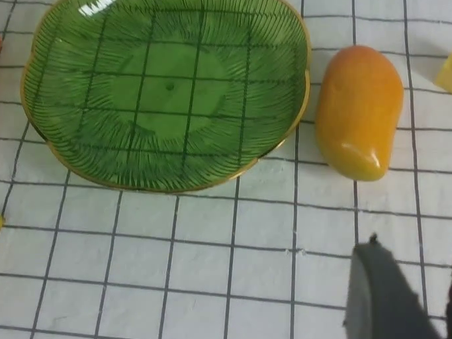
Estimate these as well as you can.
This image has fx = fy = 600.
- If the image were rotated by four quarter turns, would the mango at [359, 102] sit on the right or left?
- Right.
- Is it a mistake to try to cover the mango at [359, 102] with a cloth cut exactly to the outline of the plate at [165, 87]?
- No.
